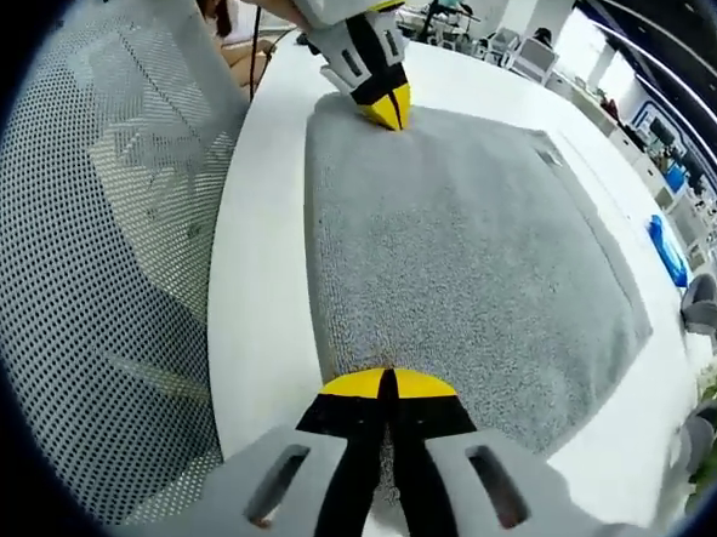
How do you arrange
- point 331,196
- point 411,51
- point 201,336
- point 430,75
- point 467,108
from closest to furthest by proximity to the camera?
point 201,336, point 331,196, point 467,108, point 430,75, point 411,51

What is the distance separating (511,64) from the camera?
1.734 metres

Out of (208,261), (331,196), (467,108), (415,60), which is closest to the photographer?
(208,261)

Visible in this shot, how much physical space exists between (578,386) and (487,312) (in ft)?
0.334

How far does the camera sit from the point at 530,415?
0.111 meters

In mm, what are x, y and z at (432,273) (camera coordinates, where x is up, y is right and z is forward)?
(-3, 44, 150)

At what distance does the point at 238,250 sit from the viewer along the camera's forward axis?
147 millimetres

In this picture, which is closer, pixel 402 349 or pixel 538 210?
pixel 402 349

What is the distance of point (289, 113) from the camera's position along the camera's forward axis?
0.226 m

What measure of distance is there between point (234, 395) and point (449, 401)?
10.1 cm

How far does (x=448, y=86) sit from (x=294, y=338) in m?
0.435

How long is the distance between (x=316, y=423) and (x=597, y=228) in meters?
0.349

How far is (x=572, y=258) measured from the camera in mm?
172

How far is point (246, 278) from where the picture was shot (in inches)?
5.48

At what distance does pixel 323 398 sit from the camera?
0.083m

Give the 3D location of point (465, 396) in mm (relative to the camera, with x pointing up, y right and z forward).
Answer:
(-70, 55, 116)

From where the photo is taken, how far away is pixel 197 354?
0.370 feet

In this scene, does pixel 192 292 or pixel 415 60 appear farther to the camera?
pixel 415 60

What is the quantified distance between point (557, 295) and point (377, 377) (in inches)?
6.08

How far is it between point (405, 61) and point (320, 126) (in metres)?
0.341

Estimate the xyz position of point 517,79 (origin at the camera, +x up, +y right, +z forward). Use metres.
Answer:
(0.625, 0.512, 0.548)

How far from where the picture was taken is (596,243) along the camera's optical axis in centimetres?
19.3

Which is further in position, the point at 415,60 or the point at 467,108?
the point at 415,60
